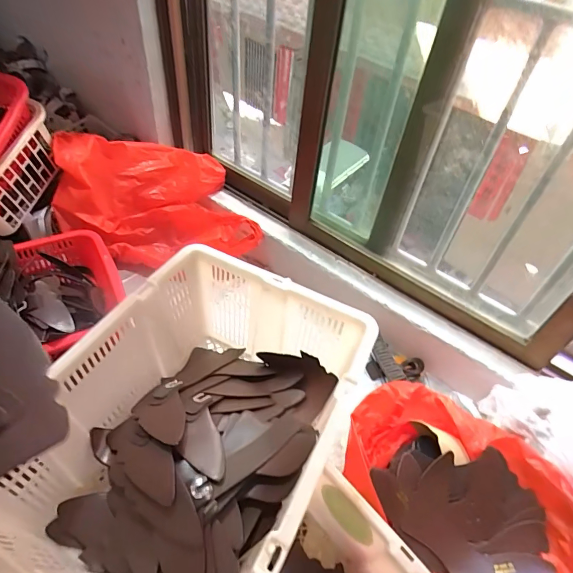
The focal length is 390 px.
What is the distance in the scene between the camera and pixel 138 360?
0.551m

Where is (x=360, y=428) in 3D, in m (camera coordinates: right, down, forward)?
(0.119, 0.229, 0.629)

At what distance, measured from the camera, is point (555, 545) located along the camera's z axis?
544 mm

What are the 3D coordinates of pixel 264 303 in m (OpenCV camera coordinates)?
(-0.031, 0.024, 0.554)

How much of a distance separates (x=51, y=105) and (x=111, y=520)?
3.806ft

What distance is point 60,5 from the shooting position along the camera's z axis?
97.1 cm

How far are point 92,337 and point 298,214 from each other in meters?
0.606

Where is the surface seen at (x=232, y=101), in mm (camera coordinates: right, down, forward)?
(-132, -455, 965)

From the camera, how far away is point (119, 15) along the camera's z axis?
867 mm

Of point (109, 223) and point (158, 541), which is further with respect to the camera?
point (109, 223)

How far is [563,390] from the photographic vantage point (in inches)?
24.45

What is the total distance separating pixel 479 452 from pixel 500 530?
104 mm

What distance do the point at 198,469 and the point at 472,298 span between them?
62.9 centimetres

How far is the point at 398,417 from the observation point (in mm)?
652

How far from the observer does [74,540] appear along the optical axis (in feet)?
1.470

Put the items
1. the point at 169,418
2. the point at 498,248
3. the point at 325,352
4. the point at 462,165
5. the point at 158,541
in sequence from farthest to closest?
the point at 498,248 → the point at 462,165 → the point at 325,352 → the point at 169,418 → the point at 158,541

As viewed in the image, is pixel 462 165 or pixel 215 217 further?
pixel 215 217

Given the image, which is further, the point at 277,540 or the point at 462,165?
the point at 462,165

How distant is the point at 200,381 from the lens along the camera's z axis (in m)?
0.554

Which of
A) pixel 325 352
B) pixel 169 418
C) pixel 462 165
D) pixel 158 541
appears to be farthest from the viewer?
pixel 462 165

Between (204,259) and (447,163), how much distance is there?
1.354 ft

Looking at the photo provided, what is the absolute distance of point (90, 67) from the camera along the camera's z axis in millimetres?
1102

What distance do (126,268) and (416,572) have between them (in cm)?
84.2
